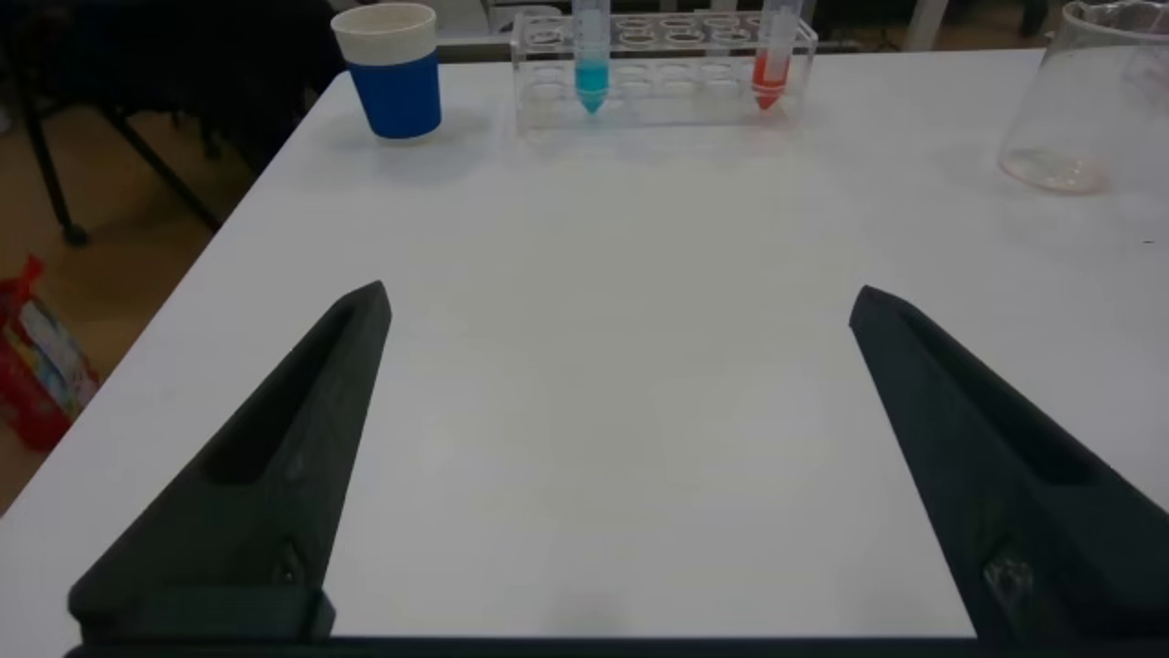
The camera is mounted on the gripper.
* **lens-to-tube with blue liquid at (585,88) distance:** 48 cm
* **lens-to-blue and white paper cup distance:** 43 cm
